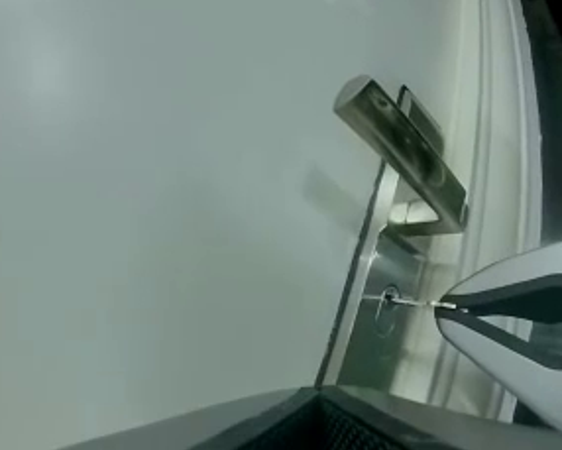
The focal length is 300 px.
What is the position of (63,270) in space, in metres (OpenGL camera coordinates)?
(-0.099, -0.019, -0.121)

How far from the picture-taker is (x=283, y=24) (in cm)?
19.6

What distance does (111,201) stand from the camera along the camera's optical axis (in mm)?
135

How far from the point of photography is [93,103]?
133mm

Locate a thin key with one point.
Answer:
(447, 305)

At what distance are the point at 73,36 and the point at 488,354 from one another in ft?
0.888

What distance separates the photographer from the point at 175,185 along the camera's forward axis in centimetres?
15.1

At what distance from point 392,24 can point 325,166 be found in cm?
20.1

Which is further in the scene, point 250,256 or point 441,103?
point 441,103

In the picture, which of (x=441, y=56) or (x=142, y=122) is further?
(x=441, y=56)

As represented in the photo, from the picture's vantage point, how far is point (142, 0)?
147 millimetres

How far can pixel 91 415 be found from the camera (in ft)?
0.381

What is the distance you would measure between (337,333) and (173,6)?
0.232 meters

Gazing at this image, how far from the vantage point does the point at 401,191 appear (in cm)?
21.2

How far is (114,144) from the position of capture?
13.8 cm

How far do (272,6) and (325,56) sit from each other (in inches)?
2.12

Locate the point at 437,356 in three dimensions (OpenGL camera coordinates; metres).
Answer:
(0.126, -0.108, -0.208)

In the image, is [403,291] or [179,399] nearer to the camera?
[179,399]
